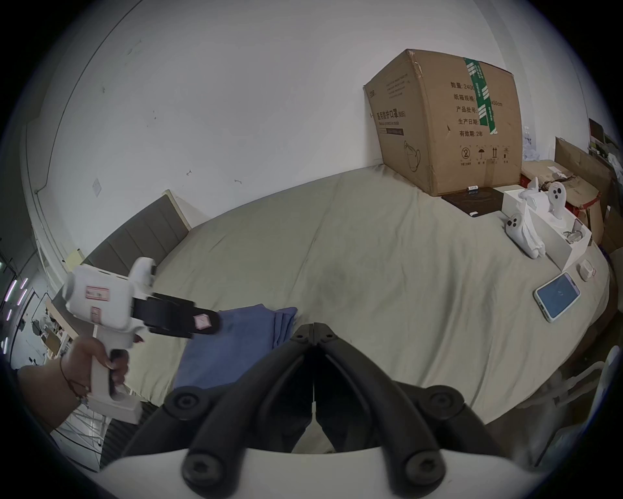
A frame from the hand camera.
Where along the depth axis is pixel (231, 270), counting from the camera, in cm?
~53.2 centimeters
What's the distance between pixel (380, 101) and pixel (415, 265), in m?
~0.807 meters
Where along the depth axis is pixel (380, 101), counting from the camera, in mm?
~645 millimeters
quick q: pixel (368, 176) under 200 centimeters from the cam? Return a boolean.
true
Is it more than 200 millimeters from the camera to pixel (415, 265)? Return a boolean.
true
